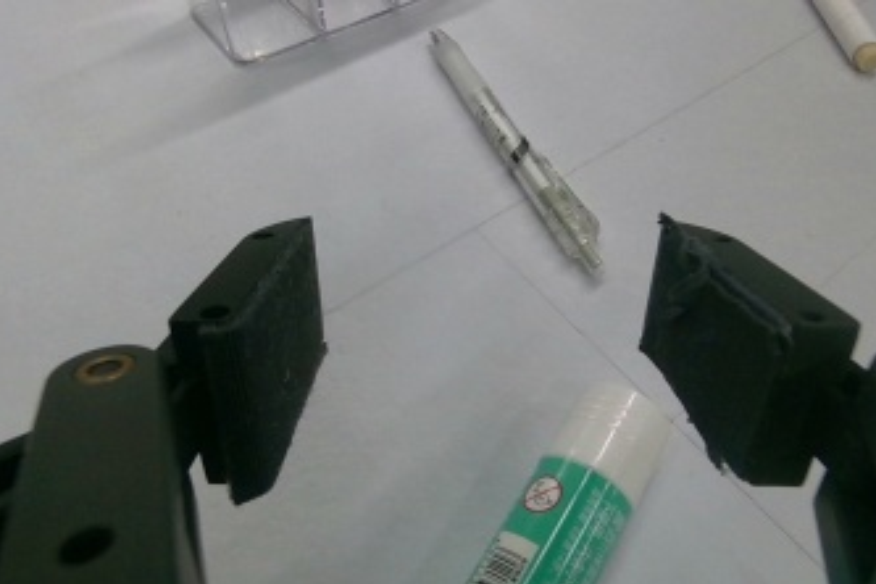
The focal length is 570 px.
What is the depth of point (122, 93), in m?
0.239
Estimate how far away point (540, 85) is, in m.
0.252
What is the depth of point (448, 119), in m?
0.238
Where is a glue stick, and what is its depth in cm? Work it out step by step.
Location: (556, 524)
Opposite edges: (519, 499), (608, 553)
Apparent size = sqrt((608 - 519)^2 + (553 - 499)^2) = 104 px
Physical size: about 2.3 cm
Depth = focal length * physical size / apparent size = 570 * 2.3 / 104 = 12.6 cm
